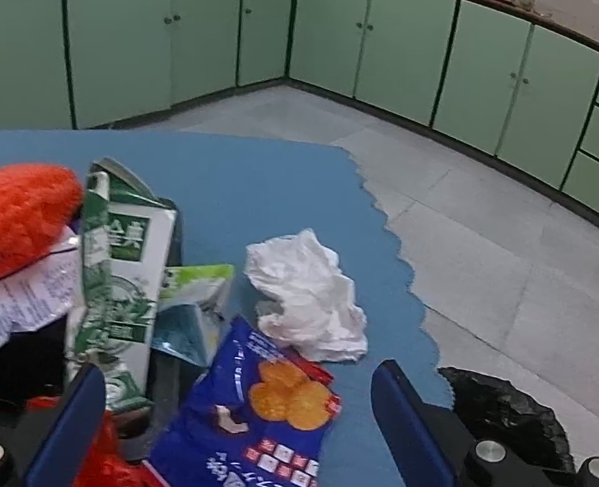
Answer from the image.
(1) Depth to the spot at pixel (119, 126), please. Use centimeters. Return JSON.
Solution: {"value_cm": 171.8}
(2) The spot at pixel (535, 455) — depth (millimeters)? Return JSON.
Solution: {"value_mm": 473}
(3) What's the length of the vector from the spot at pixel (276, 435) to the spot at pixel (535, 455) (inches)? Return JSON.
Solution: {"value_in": 19.0}
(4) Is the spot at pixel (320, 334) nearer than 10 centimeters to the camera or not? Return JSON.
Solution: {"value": false}
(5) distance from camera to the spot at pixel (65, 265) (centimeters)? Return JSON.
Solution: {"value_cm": 22.3}
